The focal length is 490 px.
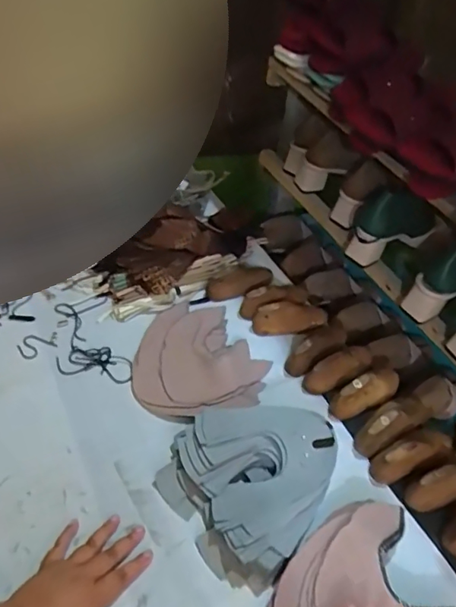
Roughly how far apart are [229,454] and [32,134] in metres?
0.757

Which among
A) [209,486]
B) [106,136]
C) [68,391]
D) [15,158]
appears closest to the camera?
[209,486]

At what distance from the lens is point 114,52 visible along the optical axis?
0.916 metres

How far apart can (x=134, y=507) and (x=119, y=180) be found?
88.4 cm

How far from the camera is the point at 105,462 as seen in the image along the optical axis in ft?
2.255

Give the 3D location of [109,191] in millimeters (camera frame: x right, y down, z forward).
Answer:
(-318, -300, 1301)

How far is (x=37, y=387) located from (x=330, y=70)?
678 millimetres

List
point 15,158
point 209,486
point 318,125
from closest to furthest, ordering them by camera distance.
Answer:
1. point 209,486
2. point 318,125
3. point 15,158

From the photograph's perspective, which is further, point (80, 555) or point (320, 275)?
point (320, 275)

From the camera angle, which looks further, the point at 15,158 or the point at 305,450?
the point at 15,158

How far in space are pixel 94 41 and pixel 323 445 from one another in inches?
30.74

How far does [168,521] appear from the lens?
25.26 inches

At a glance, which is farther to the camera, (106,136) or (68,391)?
(106,136)

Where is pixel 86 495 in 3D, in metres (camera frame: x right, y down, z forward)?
(-0.185, 0.249, 0.658)

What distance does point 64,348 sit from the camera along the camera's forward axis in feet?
2.642

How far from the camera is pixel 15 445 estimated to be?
694mm

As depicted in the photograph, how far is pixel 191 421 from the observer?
0.717 m

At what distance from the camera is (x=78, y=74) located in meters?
0.941

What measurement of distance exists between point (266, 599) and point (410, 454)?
261mm

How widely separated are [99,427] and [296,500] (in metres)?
0.293

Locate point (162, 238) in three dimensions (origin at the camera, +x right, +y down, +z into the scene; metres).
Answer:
(-0.121, -0.120, 0.899)

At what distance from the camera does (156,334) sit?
837 millimetres

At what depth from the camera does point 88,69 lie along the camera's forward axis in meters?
0.927
